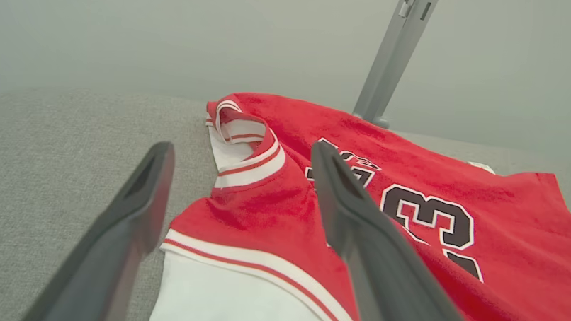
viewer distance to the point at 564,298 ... 31.5 centimetres
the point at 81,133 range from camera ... 32.2 centimetres
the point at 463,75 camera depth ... 80.7 centimetres
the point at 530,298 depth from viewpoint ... 30.6 centimetres
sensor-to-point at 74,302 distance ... 5.8 centimetres
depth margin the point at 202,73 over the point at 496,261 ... 38.3 centimetres
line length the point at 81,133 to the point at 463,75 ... 78.0 centimetres
